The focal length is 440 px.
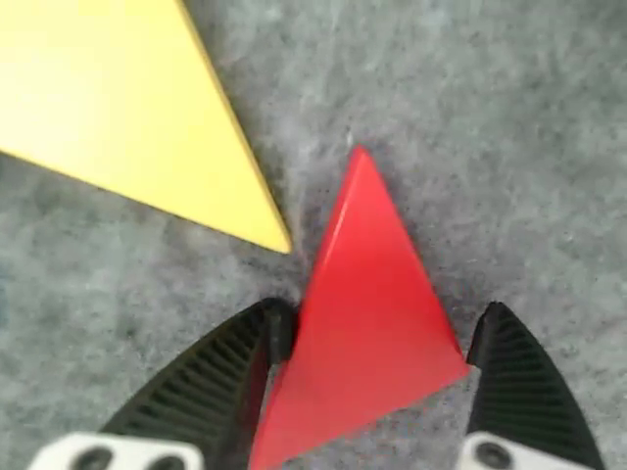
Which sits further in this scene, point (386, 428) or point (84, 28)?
point (386, 428)

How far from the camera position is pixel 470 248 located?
4.81 inches

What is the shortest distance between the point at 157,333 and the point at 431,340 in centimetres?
7.7

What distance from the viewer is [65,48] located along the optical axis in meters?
0.092

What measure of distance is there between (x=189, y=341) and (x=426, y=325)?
0.218 feet

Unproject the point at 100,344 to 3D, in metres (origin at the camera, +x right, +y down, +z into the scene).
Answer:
(-0.061, 0.030, 0.121)

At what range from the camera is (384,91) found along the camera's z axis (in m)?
0.106

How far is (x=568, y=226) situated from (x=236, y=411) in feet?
0.326

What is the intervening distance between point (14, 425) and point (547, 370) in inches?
5.69

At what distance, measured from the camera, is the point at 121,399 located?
0.420 feet

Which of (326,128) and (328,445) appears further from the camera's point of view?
(328,445)

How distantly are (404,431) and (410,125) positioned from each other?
97mm

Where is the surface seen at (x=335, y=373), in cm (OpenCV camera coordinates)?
(0.4, 4.0, 12.6)

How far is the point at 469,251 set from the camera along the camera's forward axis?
12.2 centimetres

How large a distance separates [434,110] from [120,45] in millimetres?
72

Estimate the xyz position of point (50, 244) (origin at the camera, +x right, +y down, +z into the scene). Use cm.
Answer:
(-6.8, 0.2, 11.1)

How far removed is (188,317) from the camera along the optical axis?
0.397ft

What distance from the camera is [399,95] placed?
106mm

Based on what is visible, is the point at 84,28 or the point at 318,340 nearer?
the point at 84,28

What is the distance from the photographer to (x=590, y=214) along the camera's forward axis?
12.2 centimetres

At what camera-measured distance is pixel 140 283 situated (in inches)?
4.59
